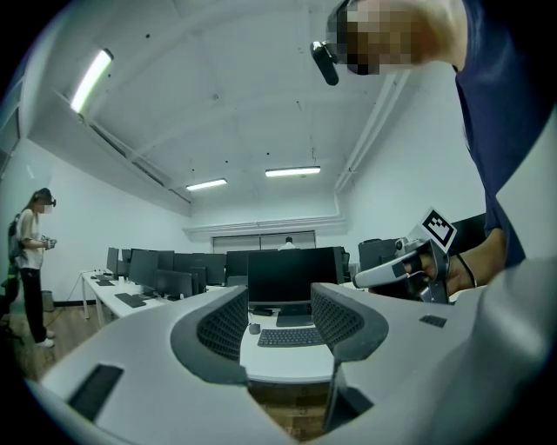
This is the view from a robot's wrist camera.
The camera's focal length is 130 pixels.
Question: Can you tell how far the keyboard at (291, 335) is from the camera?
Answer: 50.5 cm from the camera.

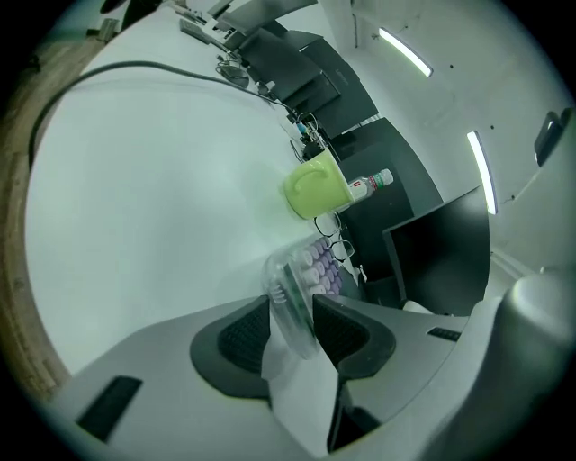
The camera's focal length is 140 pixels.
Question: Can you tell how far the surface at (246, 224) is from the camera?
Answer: 12.1 cm from the camera.

